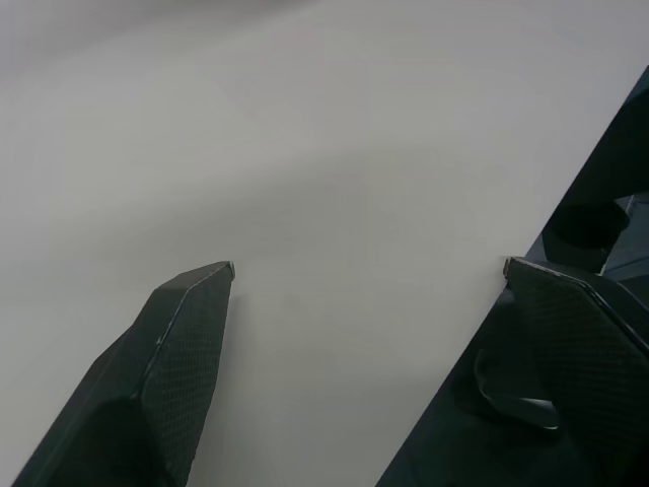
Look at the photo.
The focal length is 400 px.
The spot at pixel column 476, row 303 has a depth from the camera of 10.1cm.
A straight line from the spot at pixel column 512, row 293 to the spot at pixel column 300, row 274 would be 5.3cm long.
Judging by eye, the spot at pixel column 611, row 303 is 6.6cm from the camera.
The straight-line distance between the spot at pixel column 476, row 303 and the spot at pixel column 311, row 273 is 4.3cm.
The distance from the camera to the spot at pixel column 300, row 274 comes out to 10.7cm.
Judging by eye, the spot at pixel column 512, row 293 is 9.4cm from the camera.
